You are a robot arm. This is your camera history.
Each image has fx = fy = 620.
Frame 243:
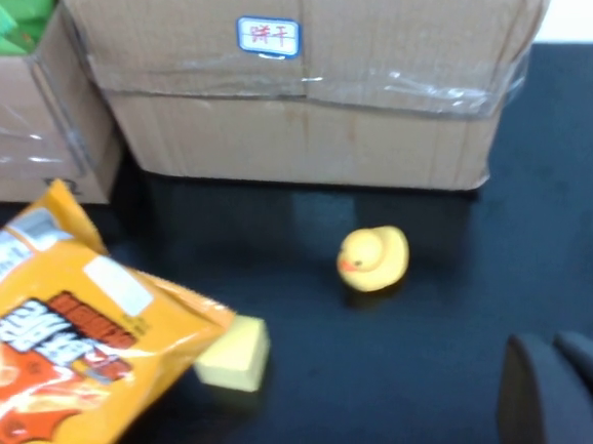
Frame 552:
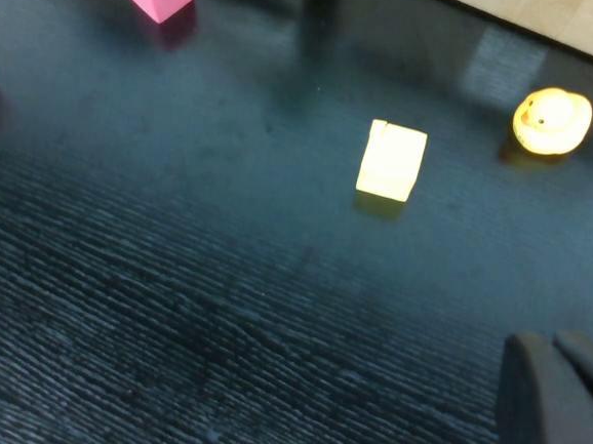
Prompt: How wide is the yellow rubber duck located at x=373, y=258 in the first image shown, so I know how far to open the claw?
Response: 5.1 cm, roughly.

